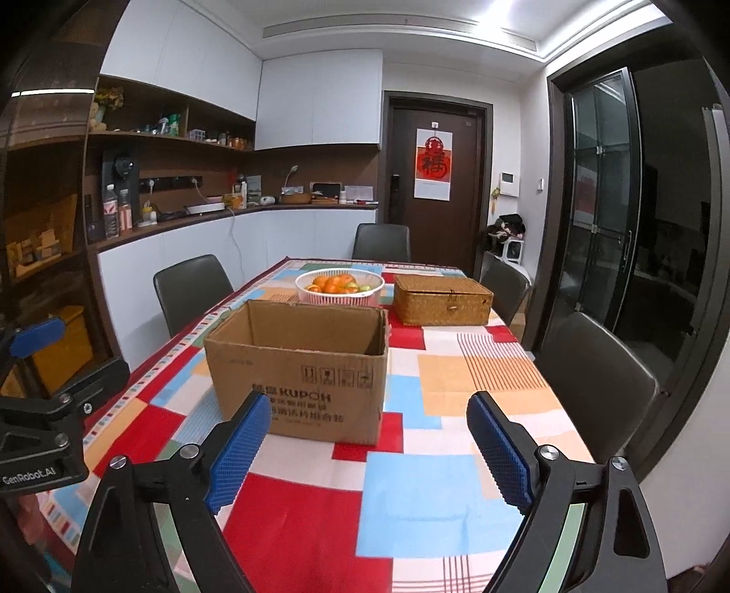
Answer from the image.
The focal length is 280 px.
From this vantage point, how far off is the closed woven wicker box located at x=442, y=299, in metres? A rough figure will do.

About 0.7 m.

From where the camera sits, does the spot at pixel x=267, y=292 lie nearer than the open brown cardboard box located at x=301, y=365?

no

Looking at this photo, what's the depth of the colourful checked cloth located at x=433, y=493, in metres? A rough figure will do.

It's 0.3 m away.

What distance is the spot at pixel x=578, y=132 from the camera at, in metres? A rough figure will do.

1.2 m or so.

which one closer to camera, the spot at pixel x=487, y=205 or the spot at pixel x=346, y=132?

That would be the spot at pixel x=346, y=132.

